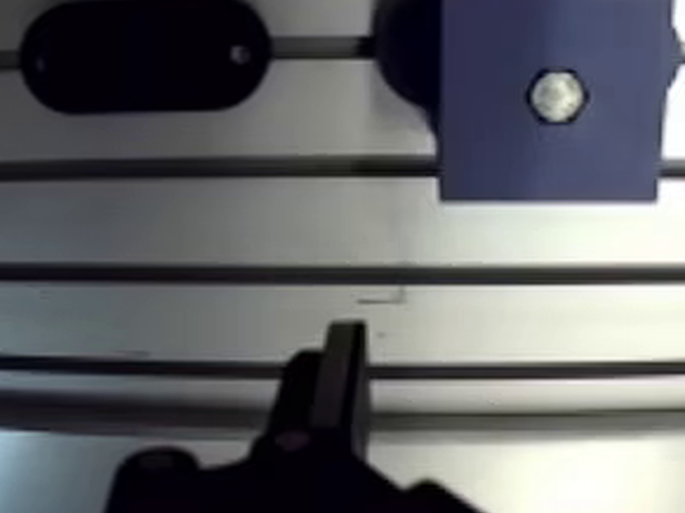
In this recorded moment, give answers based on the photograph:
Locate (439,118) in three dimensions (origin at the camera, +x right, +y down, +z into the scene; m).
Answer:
(0.031, -0.044, 0.289)

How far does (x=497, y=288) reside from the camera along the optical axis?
1.279ft

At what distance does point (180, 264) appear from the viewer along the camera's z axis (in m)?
0.40

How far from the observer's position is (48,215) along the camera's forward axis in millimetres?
390

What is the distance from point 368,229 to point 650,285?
0.419 ft

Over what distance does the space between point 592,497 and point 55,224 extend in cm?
28.8

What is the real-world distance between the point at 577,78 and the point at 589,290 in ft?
0.45

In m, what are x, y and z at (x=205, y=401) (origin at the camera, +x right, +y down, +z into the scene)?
(-0.066, 0.069, 0.429)

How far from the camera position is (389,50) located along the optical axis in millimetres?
337

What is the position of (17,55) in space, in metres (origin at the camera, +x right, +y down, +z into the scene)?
(-0.141, -0.085, 0.364)

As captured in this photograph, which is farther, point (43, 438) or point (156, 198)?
point (43, 438)

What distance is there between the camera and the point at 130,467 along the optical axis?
0.12 meters

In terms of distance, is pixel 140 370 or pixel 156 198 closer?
pixel 156 198

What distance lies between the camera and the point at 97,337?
1.366ft

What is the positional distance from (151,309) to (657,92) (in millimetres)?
242

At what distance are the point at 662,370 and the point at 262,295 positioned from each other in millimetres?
189

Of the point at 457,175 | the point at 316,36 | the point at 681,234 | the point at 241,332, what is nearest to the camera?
the point at 457,175

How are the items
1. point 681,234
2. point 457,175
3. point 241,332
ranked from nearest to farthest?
point 457,175
point 681,234
point 241,332

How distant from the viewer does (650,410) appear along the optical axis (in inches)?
16.35

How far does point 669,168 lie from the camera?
0.37 meters

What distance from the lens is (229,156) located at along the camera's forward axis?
37.8cm

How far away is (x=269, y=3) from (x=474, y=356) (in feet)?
0.59
